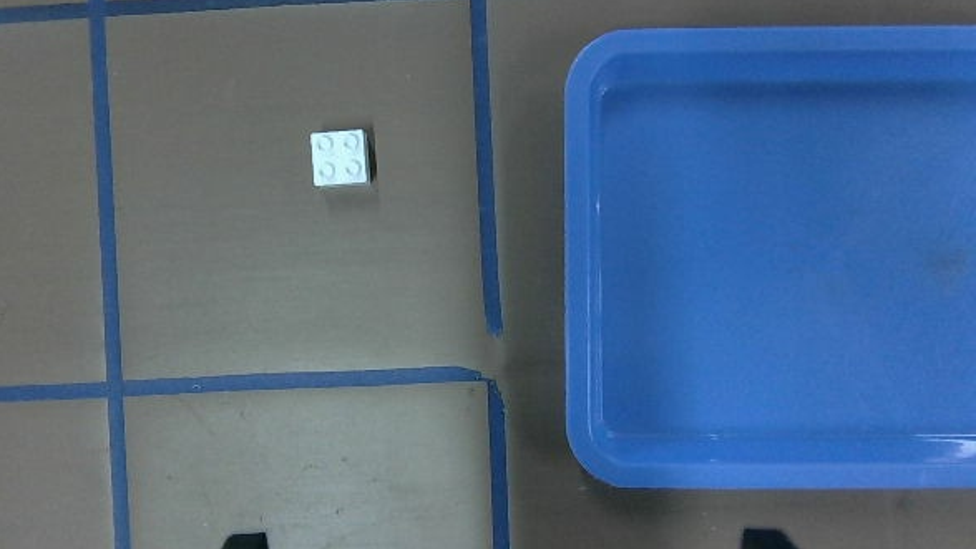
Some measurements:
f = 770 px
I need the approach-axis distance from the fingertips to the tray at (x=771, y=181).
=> approx. 32 centimetres
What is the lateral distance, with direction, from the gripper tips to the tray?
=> 18 centimetres to the right
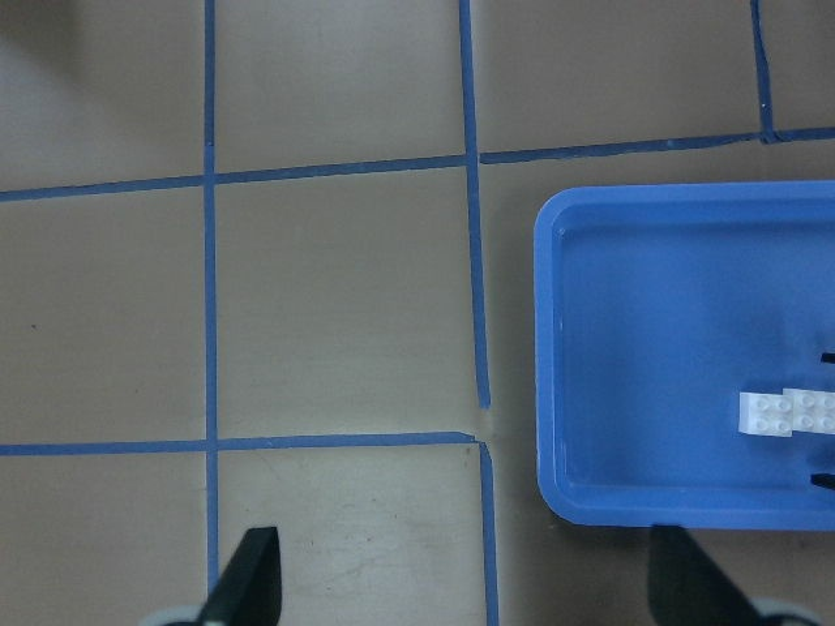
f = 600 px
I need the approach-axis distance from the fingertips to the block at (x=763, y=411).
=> approx. 30 centimetres
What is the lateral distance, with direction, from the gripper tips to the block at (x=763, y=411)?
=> 25 centimetres to the right
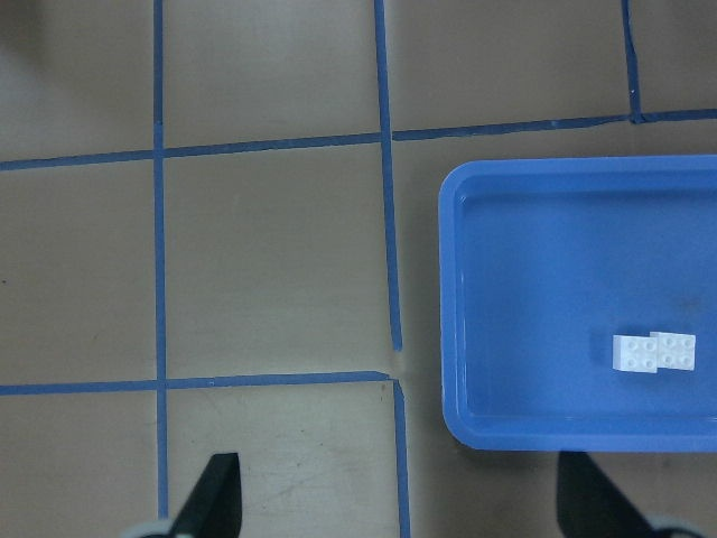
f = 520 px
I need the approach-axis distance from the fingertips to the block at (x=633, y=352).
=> approx. 31 centimetres
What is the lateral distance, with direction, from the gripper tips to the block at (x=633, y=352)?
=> 24 centimetres to the right
